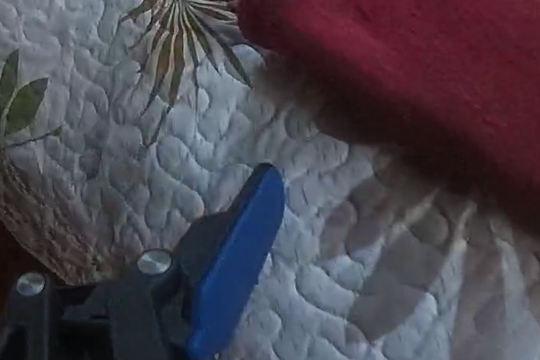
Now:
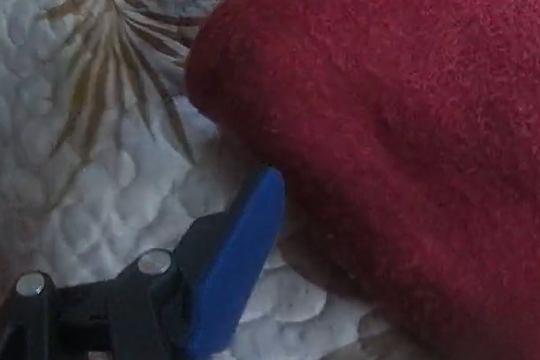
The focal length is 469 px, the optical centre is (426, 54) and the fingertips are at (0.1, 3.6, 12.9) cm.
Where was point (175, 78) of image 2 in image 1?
[232, 32]
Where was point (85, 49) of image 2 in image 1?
[164, 29]
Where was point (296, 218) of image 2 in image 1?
[323, 99]
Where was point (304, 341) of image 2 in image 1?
[336, 182]
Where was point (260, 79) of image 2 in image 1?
[282, 20]
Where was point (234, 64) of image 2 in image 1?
[263, 16]
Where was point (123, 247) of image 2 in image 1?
[204, 156]
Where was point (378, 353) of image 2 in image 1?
[389, 180]
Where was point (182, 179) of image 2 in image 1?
[243, 97]
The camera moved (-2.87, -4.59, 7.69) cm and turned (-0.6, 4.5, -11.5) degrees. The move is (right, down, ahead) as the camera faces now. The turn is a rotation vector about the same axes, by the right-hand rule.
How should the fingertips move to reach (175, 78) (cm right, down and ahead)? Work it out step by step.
Match in image 1: (232, 32)
Lens distortion: too large to triangulate
Depth by eye ≈ 15.2 cm
Right of the camera ≈ -9.1 cm
Down from the camera ≈ 0.8 cm
From the fingertips = (right, down, depth) − fingertips = (-9.1, 0.8, 15.2) − (0.1, 3.6, 12.9) = (-9.2, -2.8, 2.3) cm
Between the fingers? no
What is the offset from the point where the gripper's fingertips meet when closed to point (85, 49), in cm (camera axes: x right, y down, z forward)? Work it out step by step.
Match in image 1: (164, 29)
Lens distortion: too large to triangulate
Depth by eye ≈ 14.9 cm
Right of the camera ≈ -13.4 cm
Down from the camera ≈ -0.2 cm
From the fingertips = (right, down, depth) − fingertips = (-13.4, -0.2, 14.9) − (0.1, 3.6, 12.9) = (-13.5, -3.8, 2.0) cm
Between the fingers? no
